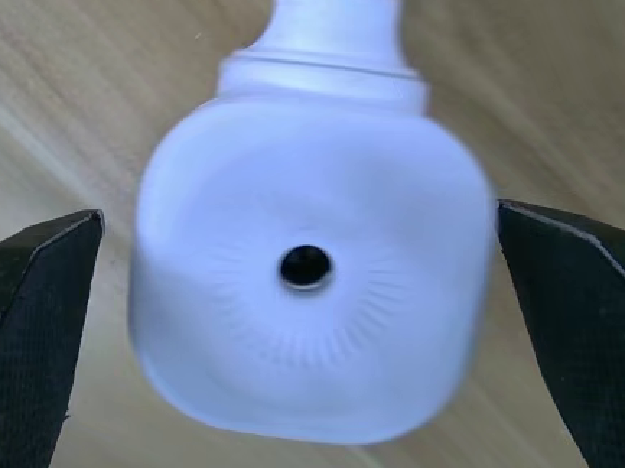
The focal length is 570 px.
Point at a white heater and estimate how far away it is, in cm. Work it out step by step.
Pixel: (311, 270)
Edge pixels: (162, 141), (493, 195)
Size in the image = √((493 - 162)² + (195 - 141)²) = 335 px
True size ≈ 5.3 cm
Depth = focal length · true size / size in the image = 570 · 5.3 / 335 = 9.0 cm
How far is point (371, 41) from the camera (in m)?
0.097
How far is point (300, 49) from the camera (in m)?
0.098
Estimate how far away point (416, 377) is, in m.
0.091
